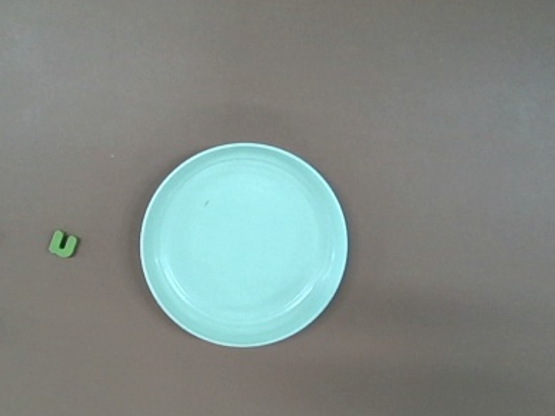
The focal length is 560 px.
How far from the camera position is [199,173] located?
21.03 inches

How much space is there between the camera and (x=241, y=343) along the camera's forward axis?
1.783 feet

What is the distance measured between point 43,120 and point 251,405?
35.9 cm

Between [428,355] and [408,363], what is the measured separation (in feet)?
0.073

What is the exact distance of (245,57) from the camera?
21.19 inches

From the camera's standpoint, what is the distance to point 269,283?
0.557m

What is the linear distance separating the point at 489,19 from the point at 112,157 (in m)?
0.381

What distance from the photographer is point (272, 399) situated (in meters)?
0.574

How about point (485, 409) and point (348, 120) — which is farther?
point (485, 409)

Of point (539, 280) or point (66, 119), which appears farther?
point (539, 280)

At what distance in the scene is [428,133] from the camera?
562 millimetres

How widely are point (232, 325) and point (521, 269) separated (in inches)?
11.74

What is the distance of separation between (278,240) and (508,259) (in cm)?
23.4

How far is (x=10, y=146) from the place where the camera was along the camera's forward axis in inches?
20.67

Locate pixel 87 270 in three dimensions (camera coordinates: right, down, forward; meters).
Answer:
(-0.193, 0.064, 0.543)

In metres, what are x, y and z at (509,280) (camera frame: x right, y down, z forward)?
(0.235, 0.075, 0.584)

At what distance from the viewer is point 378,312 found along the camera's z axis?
57.5cm

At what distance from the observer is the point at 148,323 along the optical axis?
55.4 centimetres

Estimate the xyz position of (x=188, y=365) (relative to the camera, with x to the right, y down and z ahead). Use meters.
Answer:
(-0.094, 0.165, 0.562)

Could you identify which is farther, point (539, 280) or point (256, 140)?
point (539, 280)

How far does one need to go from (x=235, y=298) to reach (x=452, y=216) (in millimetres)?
231
